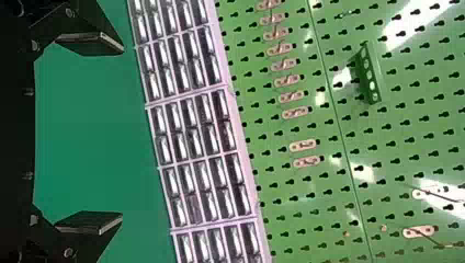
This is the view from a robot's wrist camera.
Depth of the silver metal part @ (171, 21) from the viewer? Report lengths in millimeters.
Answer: 614 mm
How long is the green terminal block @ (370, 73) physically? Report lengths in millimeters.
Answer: 163 mm
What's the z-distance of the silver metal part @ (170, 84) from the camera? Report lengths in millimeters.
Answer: 612 mm
